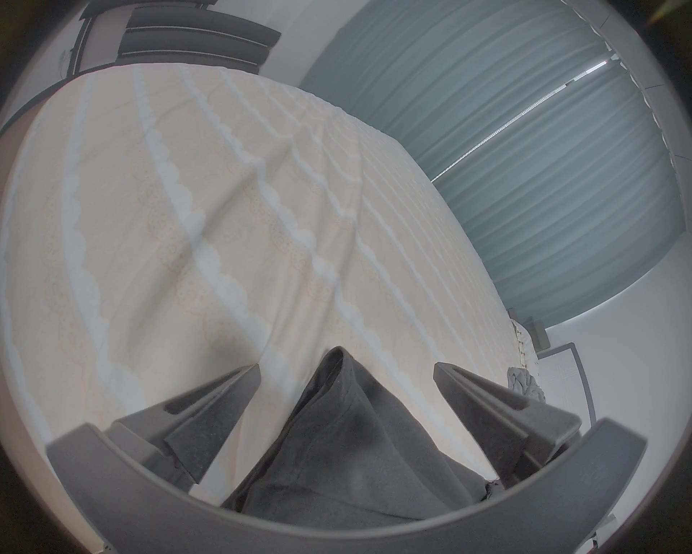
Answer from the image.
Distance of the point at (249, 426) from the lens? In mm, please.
75 millimeters

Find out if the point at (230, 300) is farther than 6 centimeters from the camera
yes

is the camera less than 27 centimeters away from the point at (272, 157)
yes

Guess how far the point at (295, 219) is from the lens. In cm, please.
15.3 centimeters

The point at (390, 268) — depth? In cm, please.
22.3 centimeters

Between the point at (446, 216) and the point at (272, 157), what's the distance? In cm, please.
79.0 centimeters

